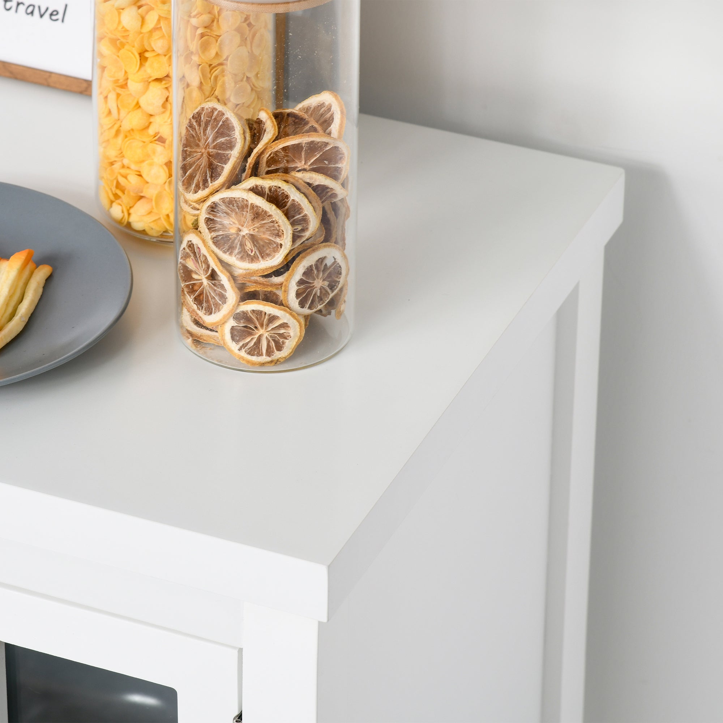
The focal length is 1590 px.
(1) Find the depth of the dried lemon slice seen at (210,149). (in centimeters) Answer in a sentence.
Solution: In camera coordinates, the dried lemon slice seen at (210,149) has a depth of 78 cm.
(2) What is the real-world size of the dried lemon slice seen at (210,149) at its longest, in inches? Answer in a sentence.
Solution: Measured along its longest side, the dried lemon slice seen at (210,149) is about 2 in.
